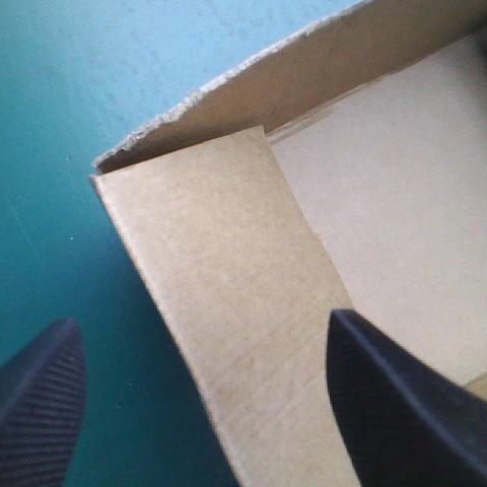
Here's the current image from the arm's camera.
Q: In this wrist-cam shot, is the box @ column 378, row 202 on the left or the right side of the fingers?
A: right
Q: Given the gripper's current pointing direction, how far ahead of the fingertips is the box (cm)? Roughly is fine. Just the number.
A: 17
